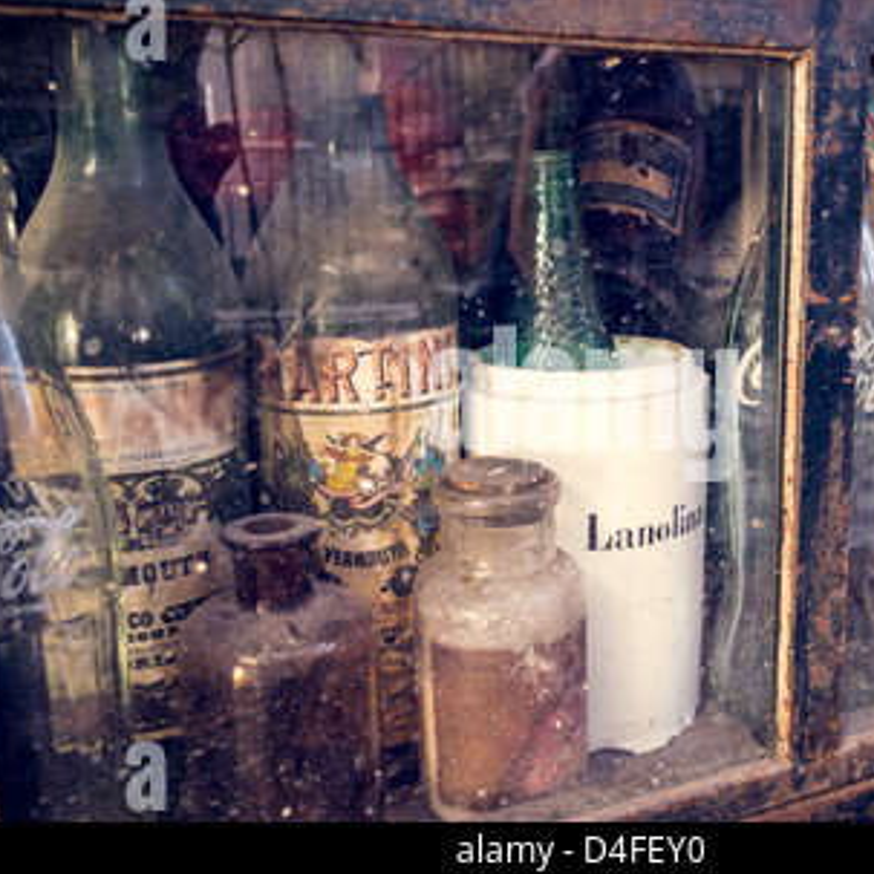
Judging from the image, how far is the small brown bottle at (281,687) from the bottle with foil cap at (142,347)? 5.6 in
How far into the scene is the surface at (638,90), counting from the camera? 26.2 in
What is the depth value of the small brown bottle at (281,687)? 19.3 in
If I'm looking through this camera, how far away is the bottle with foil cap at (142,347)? 21.0 in
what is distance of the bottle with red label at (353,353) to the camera 21.1 in
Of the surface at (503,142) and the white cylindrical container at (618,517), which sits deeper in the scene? the surface at (503,142)
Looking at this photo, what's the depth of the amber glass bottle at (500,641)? 20.0 in
